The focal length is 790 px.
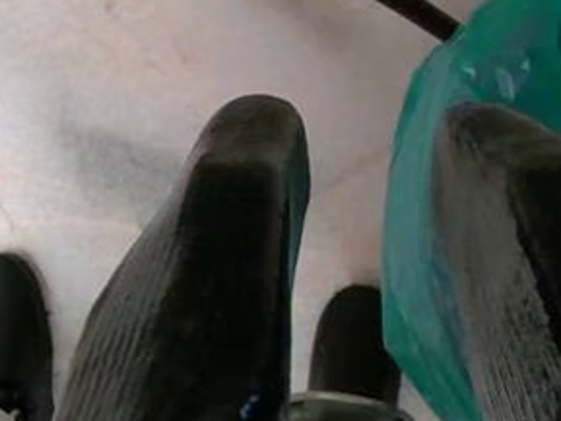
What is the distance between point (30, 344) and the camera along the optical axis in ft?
2.16

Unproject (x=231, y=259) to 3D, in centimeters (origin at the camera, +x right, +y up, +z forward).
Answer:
(-0.4, -0.4, 6.6)

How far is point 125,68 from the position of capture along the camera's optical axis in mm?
681

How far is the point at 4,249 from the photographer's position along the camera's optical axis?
689mm

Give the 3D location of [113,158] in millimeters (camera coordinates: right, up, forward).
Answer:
(-145, 46, 680)

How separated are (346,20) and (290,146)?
0.60 metres

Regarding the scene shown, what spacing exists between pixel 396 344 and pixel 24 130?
1.371ft

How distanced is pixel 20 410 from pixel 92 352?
2.043ft

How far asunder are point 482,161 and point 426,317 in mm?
317

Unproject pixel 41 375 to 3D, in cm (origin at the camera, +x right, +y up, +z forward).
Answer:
(-19.5, -13.3, 66.2)

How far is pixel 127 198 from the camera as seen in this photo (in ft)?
2.22

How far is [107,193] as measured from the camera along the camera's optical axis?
67.9 centimetres

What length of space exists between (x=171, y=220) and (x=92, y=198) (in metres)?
0.63

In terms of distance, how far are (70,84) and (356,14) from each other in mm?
260

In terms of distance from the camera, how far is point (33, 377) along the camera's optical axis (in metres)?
0.66

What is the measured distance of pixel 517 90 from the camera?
36.9cm

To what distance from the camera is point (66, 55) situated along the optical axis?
687mm

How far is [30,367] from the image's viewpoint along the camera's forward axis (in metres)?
0.66
